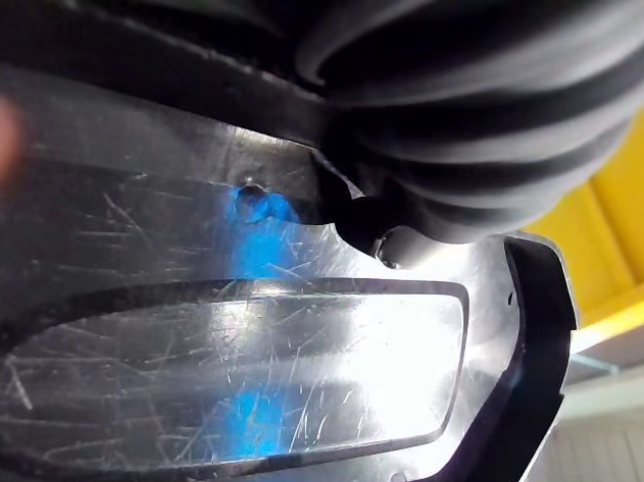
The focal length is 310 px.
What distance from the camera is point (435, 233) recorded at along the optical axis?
3.01 inches

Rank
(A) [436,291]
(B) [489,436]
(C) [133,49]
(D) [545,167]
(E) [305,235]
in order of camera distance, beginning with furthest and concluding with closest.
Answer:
(B) [489,436] > (A) [436,291] > (E) [305,235] > (C) [133,49] > (D) [545,167]

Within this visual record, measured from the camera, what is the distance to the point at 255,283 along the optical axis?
0.101 metres

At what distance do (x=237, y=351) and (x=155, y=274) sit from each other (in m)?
0.035

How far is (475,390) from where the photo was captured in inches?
6.39

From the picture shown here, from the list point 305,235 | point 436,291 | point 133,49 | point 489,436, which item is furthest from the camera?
point 489,436

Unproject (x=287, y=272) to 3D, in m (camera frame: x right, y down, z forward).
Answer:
(-0.012, 0.011, 0.103)

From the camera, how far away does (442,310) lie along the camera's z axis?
0.454 feet

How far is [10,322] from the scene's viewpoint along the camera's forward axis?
0.253 ft

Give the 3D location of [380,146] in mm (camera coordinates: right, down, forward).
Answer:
(13, -22, 71)

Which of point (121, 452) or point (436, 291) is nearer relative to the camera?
point (121, 452)

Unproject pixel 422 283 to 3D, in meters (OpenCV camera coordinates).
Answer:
(0.043, 0.018, 0.131)

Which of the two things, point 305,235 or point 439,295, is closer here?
point 305,235

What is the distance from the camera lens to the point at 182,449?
0.098 metres

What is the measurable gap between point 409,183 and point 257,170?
4.8 centimetres

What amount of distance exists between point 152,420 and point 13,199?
70mm

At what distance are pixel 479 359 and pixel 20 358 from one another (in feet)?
0.598

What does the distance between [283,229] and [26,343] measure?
0.237 ft

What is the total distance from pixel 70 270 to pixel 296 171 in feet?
0.219

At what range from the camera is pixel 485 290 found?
155mm

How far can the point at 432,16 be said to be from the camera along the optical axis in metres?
0.049

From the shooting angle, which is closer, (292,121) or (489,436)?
(292,121)

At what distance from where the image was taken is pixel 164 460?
3.79 inches
